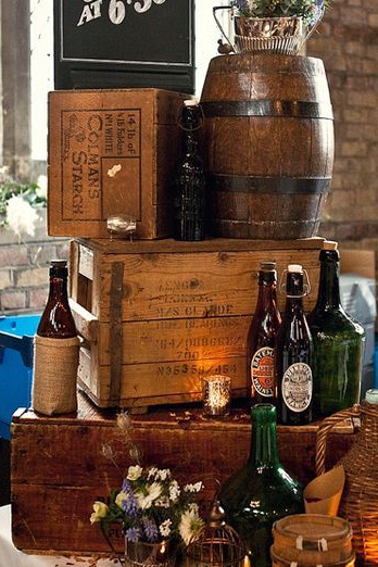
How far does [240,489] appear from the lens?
1.54 metres

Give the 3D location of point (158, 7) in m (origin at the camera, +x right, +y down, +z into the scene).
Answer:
(-0.07, -0.63, 2.05)

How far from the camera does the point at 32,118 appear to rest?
4.32 metres

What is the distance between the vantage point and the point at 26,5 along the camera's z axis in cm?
420

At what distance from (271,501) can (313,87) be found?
858 mm

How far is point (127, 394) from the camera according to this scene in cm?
177

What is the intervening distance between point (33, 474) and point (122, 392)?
22 centimetres

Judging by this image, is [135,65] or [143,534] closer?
[143,534]

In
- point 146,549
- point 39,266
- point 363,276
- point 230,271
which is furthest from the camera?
point 363,276

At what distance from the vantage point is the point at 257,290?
183cm

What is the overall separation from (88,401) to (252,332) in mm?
354

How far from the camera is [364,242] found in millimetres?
5340

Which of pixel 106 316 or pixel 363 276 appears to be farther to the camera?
pixel 363 276

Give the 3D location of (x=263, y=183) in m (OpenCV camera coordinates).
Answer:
(0.15, -0.21, 1.86)

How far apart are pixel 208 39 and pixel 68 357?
11.8ft

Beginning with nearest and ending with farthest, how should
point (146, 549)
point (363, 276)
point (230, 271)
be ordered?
point (146, 549) → point (230, 271) → point (363, 276)

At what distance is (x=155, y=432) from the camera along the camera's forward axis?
1693mm

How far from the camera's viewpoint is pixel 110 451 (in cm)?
168

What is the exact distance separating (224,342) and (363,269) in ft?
10.7

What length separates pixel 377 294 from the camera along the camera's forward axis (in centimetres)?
545

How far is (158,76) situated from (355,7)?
11.1ft

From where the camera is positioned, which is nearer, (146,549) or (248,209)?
(146,549)

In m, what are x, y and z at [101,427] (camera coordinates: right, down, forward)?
(-0.16, 0.26, 1.69)
